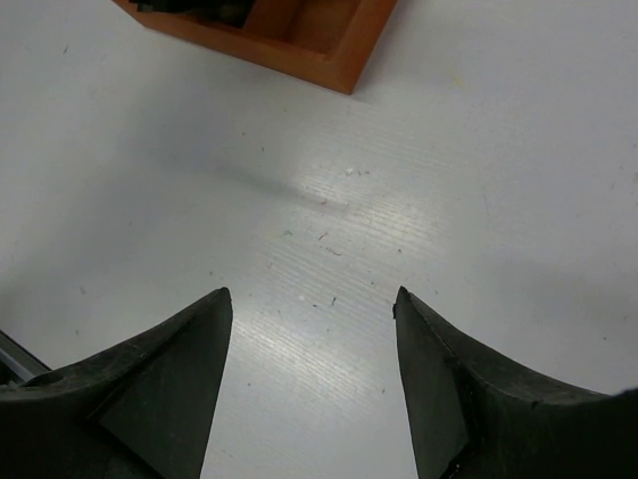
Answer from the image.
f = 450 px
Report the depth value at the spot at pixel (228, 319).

Roughly 5.6 in

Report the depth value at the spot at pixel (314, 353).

Roughly 13.5 in

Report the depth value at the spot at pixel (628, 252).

Roughly 10.8 in

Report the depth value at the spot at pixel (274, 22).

Roughly 15.1 in

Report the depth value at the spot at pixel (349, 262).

Roughly 13.5 in

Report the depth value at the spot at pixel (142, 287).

Roughly 16.4 in

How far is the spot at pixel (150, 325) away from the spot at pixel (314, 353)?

Roughly 6.4 in

